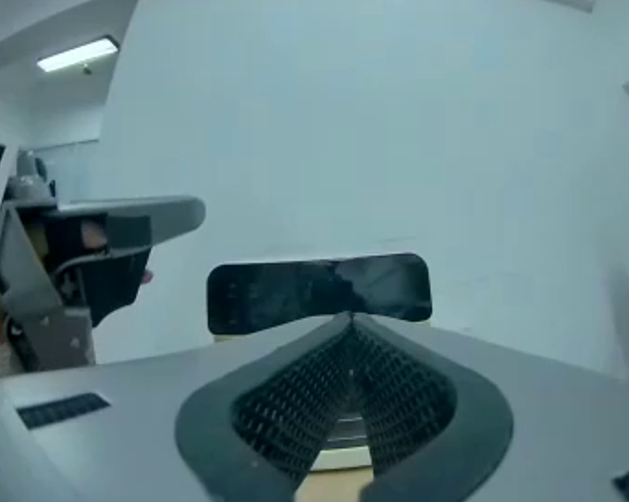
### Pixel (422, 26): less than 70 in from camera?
Yes

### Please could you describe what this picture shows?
A gripper with dark, mesh-textured fingers points towards a glossy black panel with rounded corners, in front of a large pale surface, with some grey equipment at the left.

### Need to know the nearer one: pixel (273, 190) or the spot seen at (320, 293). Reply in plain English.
Going with the spot seen at (320, 293).

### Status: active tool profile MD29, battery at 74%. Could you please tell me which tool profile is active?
The active tool profile is MD29.

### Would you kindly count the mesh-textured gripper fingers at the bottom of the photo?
Two gripper fingers.

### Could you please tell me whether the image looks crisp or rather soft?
The image looks rather soft, with little fine detail.

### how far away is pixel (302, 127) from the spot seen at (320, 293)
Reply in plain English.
roughly 24.6 in

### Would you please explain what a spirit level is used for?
A spirit level is used to check whether a surface is perfectly horizontal or vertical.

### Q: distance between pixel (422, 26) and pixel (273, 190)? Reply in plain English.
My estimate is 31.2 in.

